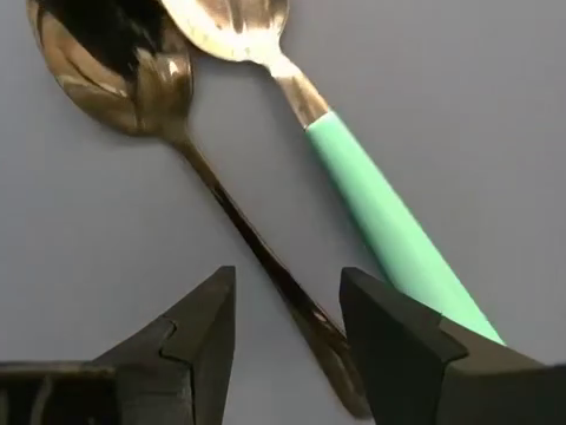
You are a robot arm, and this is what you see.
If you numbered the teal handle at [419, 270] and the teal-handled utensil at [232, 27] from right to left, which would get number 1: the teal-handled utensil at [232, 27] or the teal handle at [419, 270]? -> the teal handle
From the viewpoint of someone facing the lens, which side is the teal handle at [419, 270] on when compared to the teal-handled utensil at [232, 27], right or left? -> left
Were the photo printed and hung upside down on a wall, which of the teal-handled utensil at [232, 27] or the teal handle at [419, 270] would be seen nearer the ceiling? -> the teal handle
